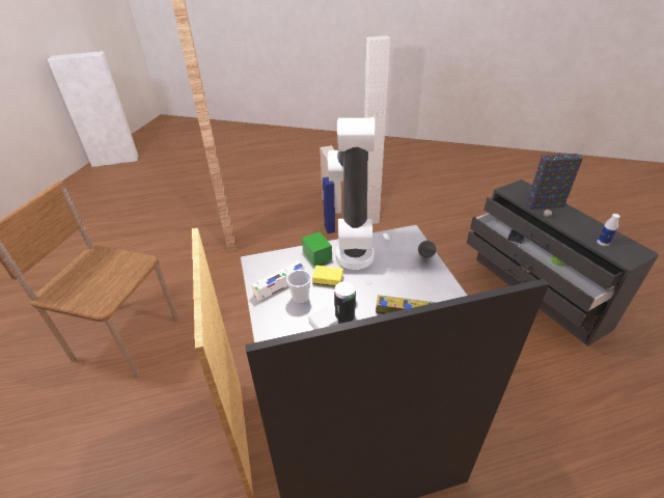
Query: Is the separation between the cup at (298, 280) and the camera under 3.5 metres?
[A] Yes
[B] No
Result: [A]
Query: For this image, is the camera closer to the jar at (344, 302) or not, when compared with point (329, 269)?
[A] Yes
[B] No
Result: [A]
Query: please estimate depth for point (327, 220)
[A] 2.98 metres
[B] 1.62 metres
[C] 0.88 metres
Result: [A]
